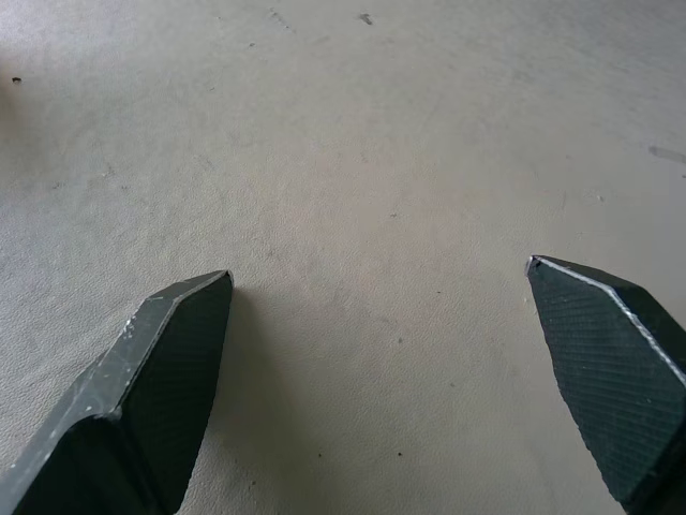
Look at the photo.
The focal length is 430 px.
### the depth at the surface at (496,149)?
The depth is 14.5 cm.

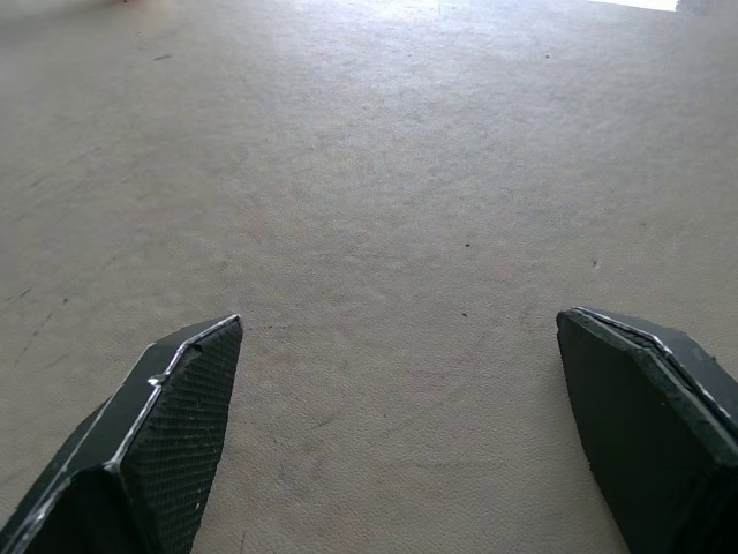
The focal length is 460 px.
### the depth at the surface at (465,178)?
The depth is 14.6 cm.

